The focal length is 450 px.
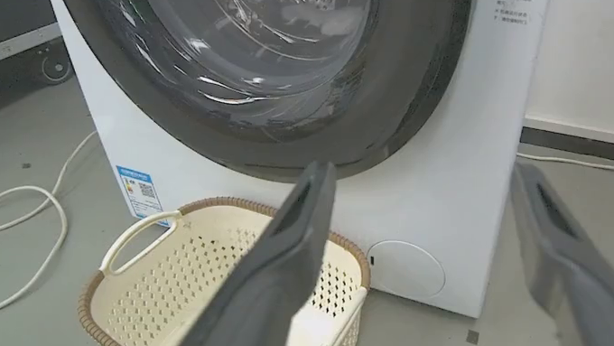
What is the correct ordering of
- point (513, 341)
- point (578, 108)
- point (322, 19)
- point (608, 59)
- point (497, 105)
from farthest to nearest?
point (578, 108)
point (608, 59)
point (513, 341)
point (322, 19)
point (497, 105)

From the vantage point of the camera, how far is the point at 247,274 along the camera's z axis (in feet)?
0.278

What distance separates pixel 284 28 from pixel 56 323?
0.547 meters

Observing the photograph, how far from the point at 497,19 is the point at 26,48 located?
50.15 inches

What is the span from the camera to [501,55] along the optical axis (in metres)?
0.375

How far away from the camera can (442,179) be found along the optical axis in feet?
1.597

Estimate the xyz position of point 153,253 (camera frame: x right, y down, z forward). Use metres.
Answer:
(-0.195, 0.103, 0.637)

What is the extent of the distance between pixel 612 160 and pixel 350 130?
76.7cm

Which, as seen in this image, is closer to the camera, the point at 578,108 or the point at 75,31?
the point at 75,31

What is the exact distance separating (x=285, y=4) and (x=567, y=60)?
25.71 inches

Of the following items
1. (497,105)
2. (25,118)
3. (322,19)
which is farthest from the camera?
(25,118)

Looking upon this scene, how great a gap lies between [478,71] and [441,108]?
5.8cm

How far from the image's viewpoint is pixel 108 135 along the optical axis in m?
0.743

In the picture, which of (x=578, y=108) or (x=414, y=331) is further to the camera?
(x=578, y=108)

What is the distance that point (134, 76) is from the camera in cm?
58.3

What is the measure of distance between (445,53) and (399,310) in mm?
436

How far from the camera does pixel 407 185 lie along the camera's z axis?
0.517 metres

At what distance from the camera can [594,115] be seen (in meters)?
0.853

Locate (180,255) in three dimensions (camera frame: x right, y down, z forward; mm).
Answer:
(-171, 113, 673)

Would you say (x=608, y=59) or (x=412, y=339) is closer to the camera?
(x=412, y=339)

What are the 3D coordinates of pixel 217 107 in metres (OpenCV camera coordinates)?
(-0.103, -0.079, 0.552)

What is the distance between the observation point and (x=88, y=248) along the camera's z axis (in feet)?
2.784

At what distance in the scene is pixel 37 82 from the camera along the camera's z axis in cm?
145.2
